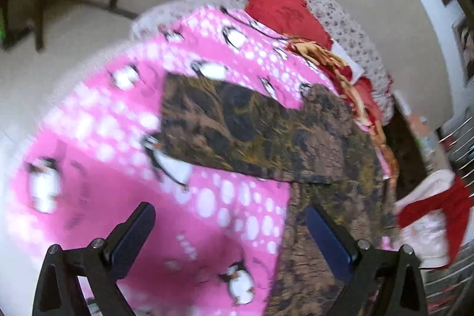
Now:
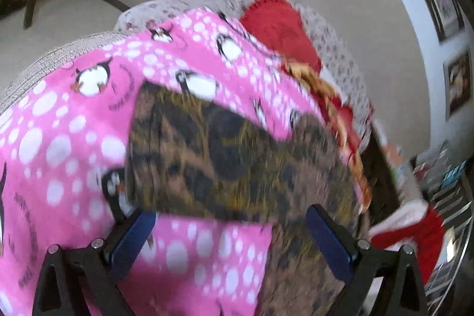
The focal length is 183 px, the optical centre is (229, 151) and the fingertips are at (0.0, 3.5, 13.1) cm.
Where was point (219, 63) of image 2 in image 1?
[228, 51]
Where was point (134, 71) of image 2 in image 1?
[157, 67]
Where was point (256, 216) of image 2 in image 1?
[271, 171]
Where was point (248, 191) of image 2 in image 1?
[261, 150]
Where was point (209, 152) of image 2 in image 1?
[224, 119]
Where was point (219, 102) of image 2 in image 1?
[230, 82]
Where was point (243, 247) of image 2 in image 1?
[262, 198]
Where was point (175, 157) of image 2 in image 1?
[197, 122]
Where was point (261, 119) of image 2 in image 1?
[270, 93]
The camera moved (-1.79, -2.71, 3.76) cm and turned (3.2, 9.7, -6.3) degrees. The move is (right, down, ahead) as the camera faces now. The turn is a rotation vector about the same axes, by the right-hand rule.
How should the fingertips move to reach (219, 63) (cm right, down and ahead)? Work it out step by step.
Match in image 1: (228, 51)
Lens distortion: too large to triangulate
Estimated depth: about 25.3 cm
Right of the camera: about -1.5 cm
Down from the camera: about -13.3 cm
From the fingertips = (right, down, depth) - fingertips = (-1.5, -13.3, 25.3) - (0.0, 3.5, 13.1) = (-1.5, -16.8, 12.2) cm
Would closing now pinch that exact spot? no
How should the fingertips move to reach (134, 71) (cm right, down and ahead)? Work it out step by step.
Match in image 1: (157, 67)
Lens distortion: too large to triangulate
Estimated depth: about 14.6 cm
Right of the camera: about -9.1 cm
Down from the camera: about -7.7 cm
From the fingertips = (right, down, depth) - fingertips = (-9.1, -7.7, 14.6) - (0.0, 3.5, 13.1) = (-9.1, -11.2, 1.5) cm
Would closing now pinch that exact spot? no
